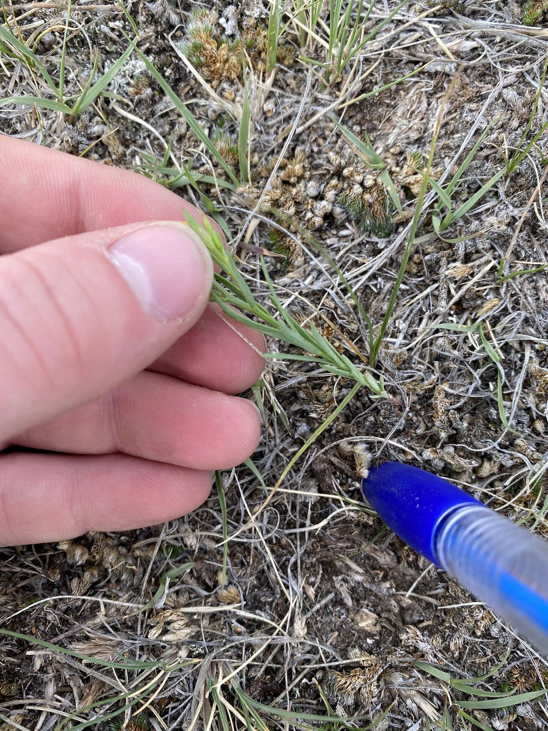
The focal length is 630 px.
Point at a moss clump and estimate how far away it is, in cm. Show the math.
Position in the image: (368, 209)
Edges: (343, 191), (392, 230)
Span in the image = sqrt((392 - 343)^2 + (230 - 191)^2) = 63 px
Actual span: about 1.5 cm
Depth = focal length * actual span / span in the image = 630 * 1.5 / 63 = 15.0 cm
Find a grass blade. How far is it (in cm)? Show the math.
Position in the image: (189, 118)
Edges: (137, 48), (239, 186)
Span in the image = sqrt((239 - 137)^2 + (186 - 48)^2) = 172 px
Actual span: about 3.8 cm
Depth = focal length * actual span / span in the image = 630 * 3.8 / 172 = 13.9 cm
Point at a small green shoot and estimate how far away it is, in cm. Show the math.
Position in the image: (269, 323)
Edges: (186, 218), (377, 398)
Span in the image = sqrt((377 - 186)^2 + (398 - 218)^2) = 262 px
Actual span: about 4.8 cm
Depth = focal length * actual span / span in the image = 630 * 4.8 / 262 = 11.5 cm
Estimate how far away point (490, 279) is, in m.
0.15
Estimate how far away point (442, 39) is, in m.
0.15
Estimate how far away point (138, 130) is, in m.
0.16
